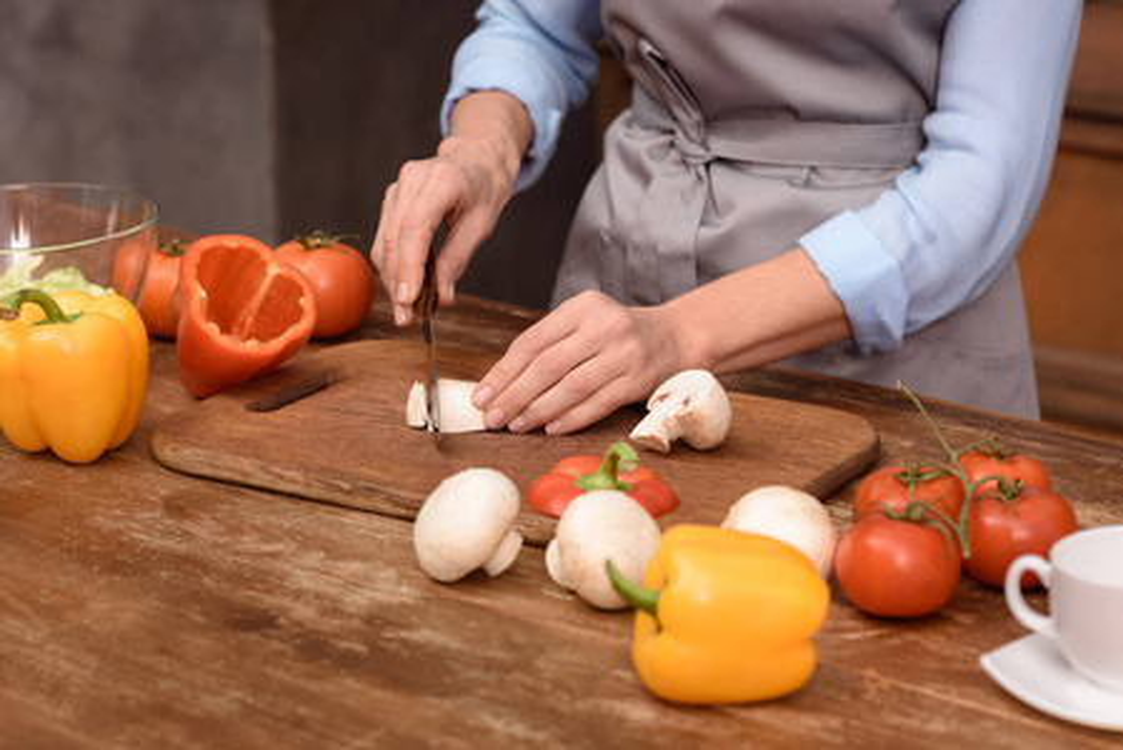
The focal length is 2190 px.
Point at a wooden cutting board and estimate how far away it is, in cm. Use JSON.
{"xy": [403, 466], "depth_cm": 131.6}
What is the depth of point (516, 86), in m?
1.749
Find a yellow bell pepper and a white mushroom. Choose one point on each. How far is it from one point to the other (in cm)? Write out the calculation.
Yellow bell pepper: pixel (724, 616), depth ≈ 104.2 cm
White mushroom: pixel (601, 543), depth ≈ 111.9 cm
Offset across the image ≈ 6.3 cm
Depth offset = 111.9 − 104.2 = 7.7 cm
Straight-line distance = √(offset across the image² + depth offset²) = √(6.3² + 7.7²) = 9.9 cm
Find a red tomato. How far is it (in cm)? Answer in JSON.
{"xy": [896, 566], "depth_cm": 111.8}
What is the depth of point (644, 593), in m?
1.050
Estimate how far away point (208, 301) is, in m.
1.492
